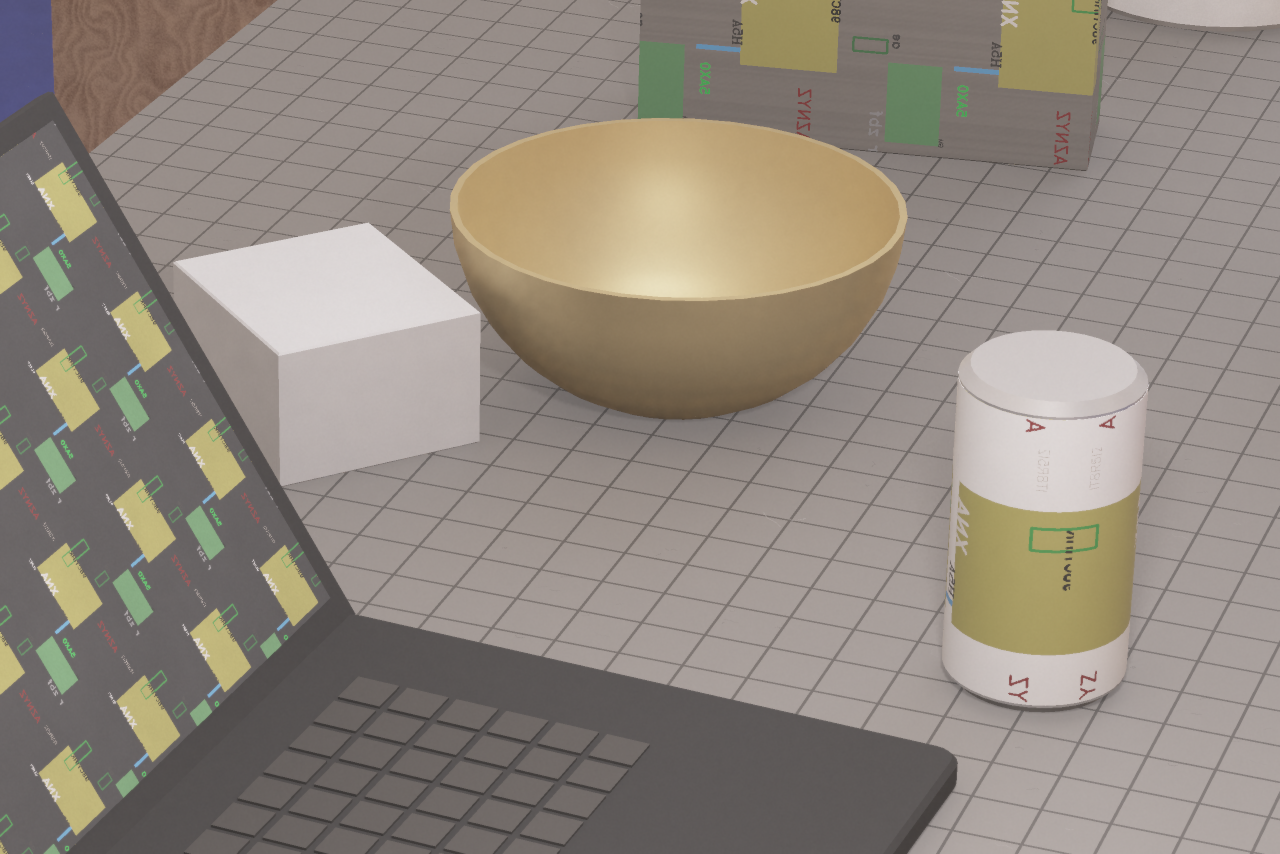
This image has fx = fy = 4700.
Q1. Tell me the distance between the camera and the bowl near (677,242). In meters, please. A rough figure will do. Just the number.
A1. 2.0

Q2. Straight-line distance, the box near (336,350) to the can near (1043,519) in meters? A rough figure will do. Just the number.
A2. 0.3

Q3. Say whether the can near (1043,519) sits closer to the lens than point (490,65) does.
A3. Yes

